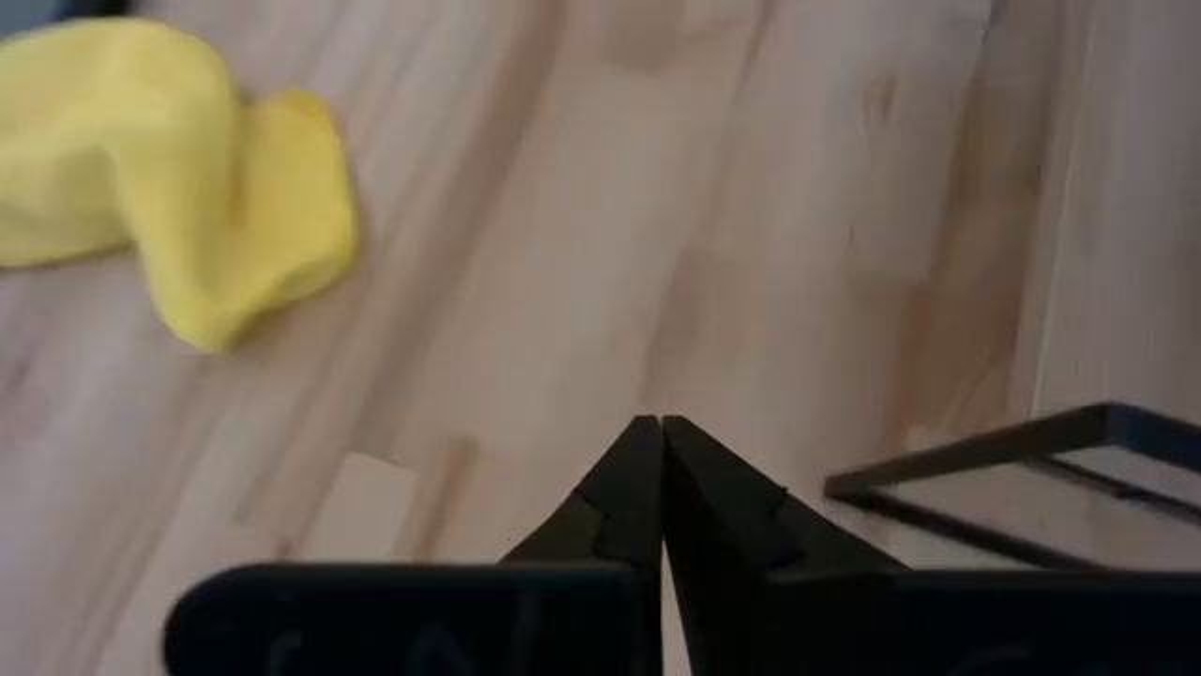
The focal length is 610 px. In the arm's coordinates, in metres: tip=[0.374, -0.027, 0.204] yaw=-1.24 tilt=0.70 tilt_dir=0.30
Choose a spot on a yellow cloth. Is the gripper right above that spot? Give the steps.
Yellow cloth: at (156, 168)
Where the gripper would land: (618, 527)
Error right in the picture ≈ -0.226 m
Error up in the picture ≈ 0.162 m
Picture right, in the arm's axes = (cos(yaw), sin(yaw)) = (cos(-1.24), sin(-1.24)) = (0.325, -0.946)
Picture up, in the arm's axes = (-sin(yaw), cos(yaw)) = (0.946, 0.325)
Move = error right × picture right + error up × picture up = -0.226 × (0.325, -0.946) + 0.162 × (0.946, 0.325) = (0.080, 0.266) m
New position = tip + move = (0.374, -0.027) + (0.080, 0.266) = (0.454, 0.239) m
Length of the move = √(0.080² + 0.266²) = 0.278 m
Lined up (within 0.02 m)? 0.278 ≥ 0.02, so no
